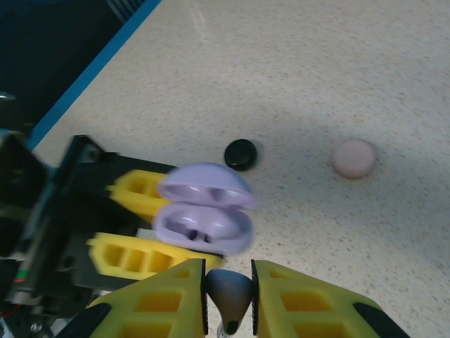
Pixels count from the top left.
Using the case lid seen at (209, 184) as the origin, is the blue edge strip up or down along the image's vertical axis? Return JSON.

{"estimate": "up"}

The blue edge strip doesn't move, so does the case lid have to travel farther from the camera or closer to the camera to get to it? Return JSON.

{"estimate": "farther"}

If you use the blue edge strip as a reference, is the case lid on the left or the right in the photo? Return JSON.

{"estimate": "right"}

